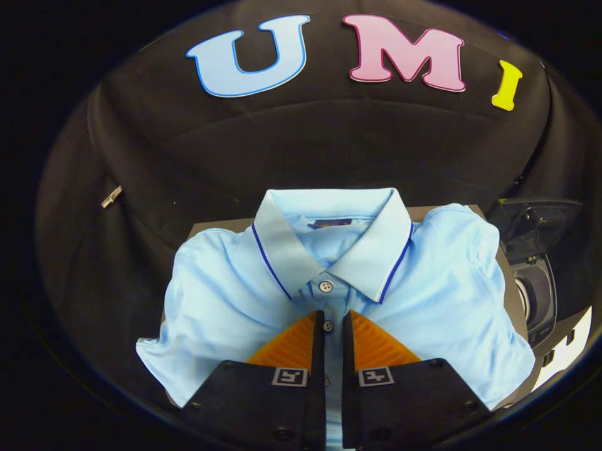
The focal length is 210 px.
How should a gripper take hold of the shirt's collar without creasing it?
Pinch one edge of the collar lightly and lift it gently, without twisting or crushing the fabric.
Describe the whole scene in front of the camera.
A light blue collared shirt with dark blue trim is laid out in front of a two-fingered gripper with orange pads. Behind it is a black cloth with large colorful letters along the top. A dark device with a round part sits to the right of the shirt.
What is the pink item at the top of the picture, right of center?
It is a large cutout of the letter M.
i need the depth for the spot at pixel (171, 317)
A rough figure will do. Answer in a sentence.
In camera coordinates, the spot at pixel (171, 317) has a depth of 15 centimeters.
